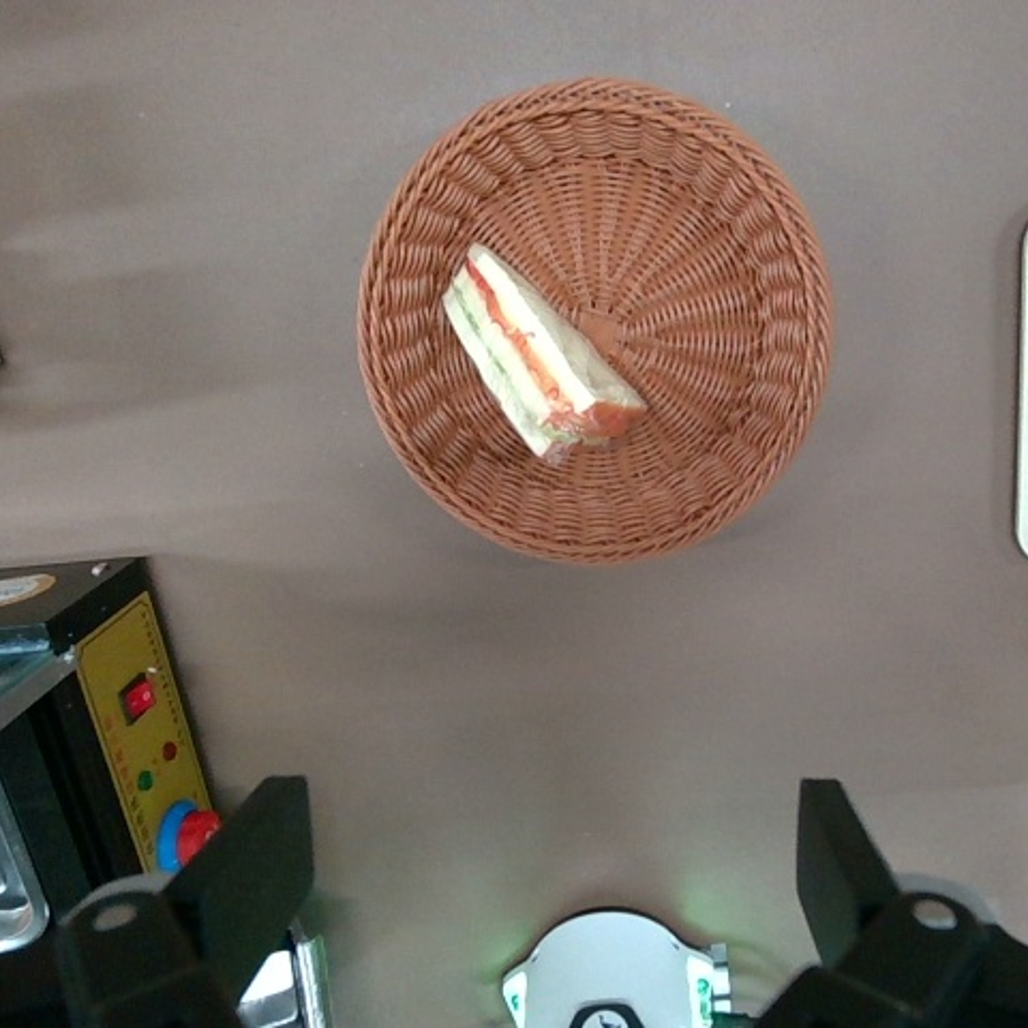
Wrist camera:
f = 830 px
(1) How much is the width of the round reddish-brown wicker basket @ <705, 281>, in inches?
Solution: 11.4in
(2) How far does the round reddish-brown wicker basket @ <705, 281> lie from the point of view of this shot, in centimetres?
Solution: 54.4cm
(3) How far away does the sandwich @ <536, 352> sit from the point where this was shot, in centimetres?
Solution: 47.3cm
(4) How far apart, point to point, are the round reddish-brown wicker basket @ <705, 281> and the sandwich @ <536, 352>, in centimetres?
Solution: 14.0cm
